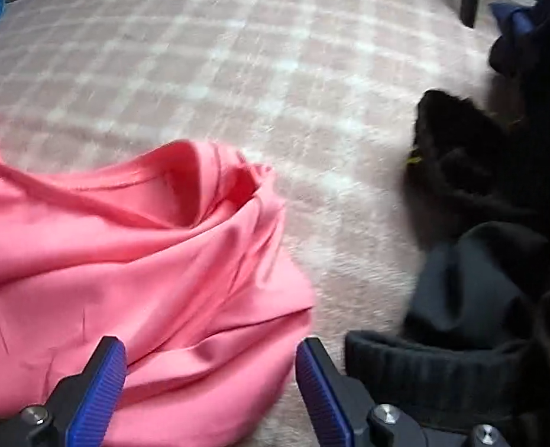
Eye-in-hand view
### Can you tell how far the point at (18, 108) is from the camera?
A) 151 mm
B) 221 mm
B)

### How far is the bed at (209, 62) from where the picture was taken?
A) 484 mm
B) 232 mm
B)

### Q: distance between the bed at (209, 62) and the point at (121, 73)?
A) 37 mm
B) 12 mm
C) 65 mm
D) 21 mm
C)

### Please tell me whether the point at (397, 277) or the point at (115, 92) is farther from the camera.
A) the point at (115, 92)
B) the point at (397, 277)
A)

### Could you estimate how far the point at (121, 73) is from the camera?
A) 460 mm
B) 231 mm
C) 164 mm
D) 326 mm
B)

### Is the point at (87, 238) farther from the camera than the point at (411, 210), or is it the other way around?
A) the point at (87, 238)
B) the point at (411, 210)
B)

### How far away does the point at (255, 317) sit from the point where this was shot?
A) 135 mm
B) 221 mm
A)

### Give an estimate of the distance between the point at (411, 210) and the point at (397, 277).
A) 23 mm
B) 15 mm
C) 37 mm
C)

